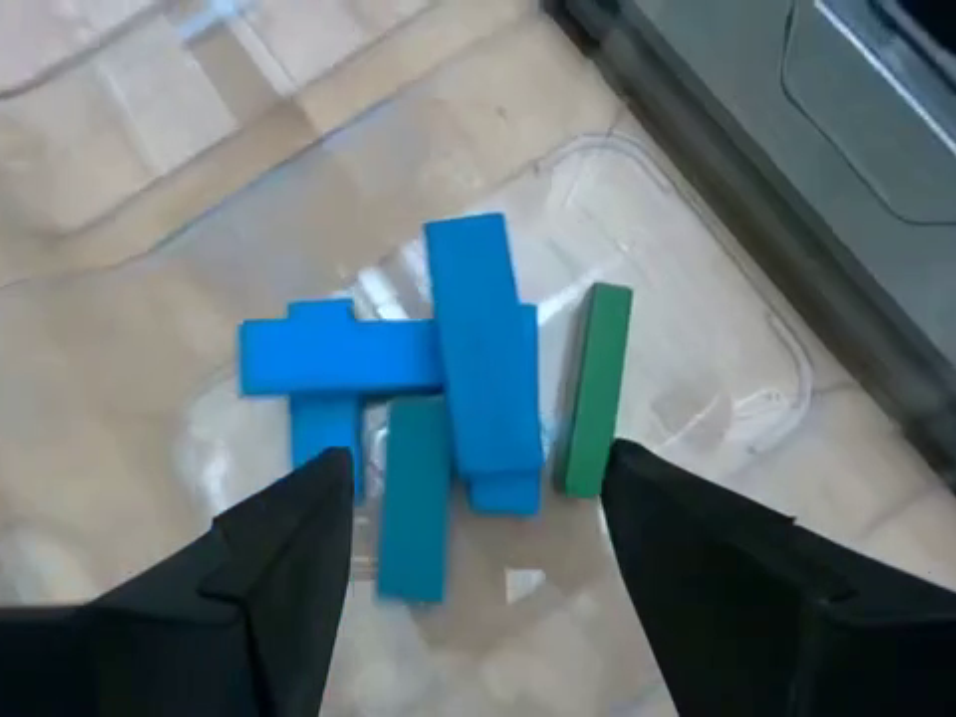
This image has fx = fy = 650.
1. I'd like to know the width of the green block seen at (598, 357). Answer in a sentence.
The width across the green block seen at (598, 357) works out to 17 millimetres.
2. How wide is the long blue block seen at (421, 459) from the gripper's point of view? Answer in a sentence.
From the image, the width of the long blue block seen at (421, 459) is estimated at 23 millimetres.
3. Length of the green block seen at (598, 357) (longest side)? Answer in a sentence.
The physical length of the green block seen at (598, 357) comes to roughly 75 millimetres.
